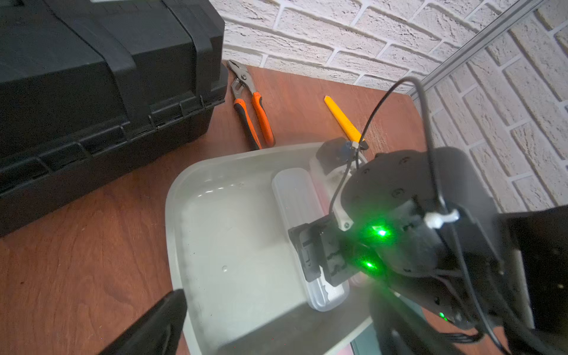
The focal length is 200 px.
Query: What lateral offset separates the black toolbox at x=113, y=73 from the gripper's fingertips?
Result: Left 12 cm
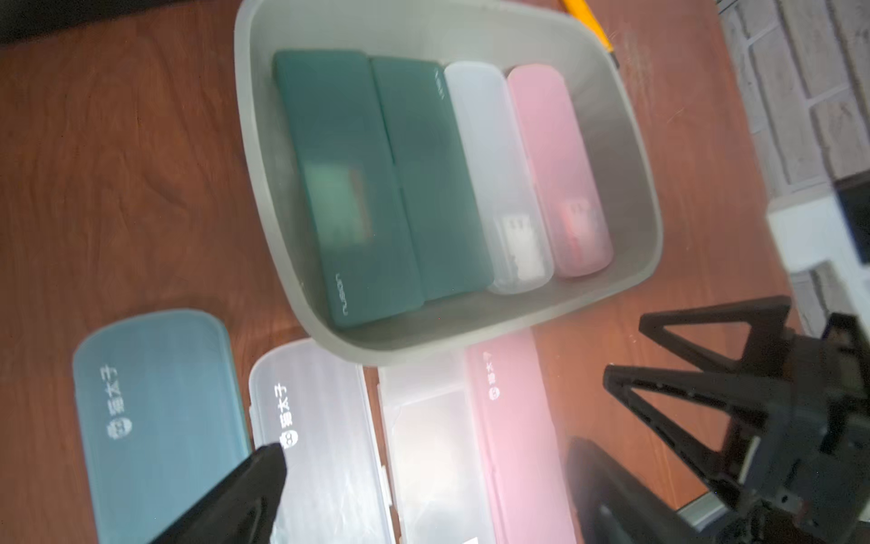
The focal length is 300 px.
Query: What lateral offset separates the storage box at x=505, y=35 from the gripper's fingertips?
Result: Right 7 cm
